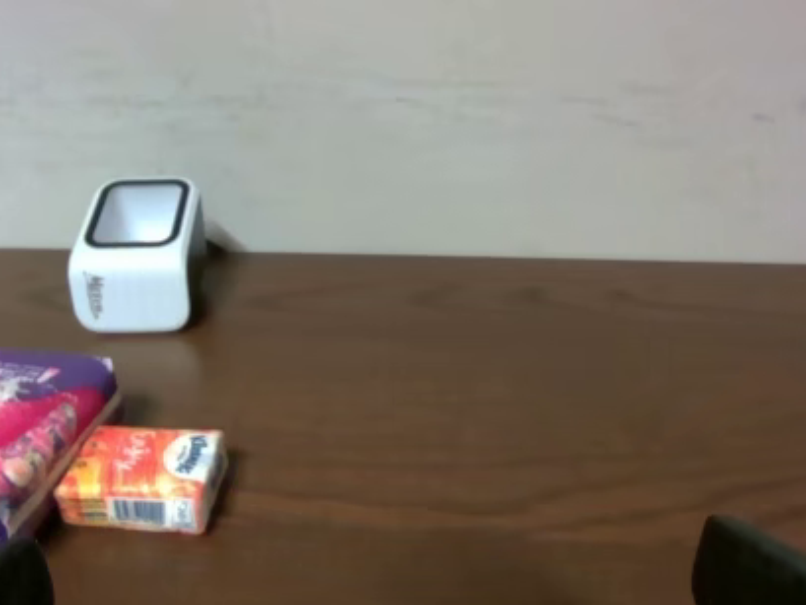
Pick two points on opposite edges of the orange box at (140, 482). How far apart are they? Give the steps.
Physical size: about 5.1 cm
Edge pixels: (137, 528), (144, 428)
Apparent size = sqrt((144 - 137)^2 + (528 - 428)^2) = 100 px
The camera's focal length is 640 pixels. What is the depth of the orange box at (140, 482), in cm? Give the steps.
Depth = focal length * physical size / apparent size = 640 * 5.1 / 100 = 32.6 cm
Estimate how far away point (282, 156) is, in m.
0.57
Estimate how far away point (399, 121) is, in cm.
55.1
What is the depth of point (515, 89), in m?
0.53
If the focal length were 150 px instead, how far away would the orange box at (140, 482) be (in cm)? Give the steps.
Depth = focal length * physical size / apparent size = 150 * 5.1 / 100 = 7.7 cm
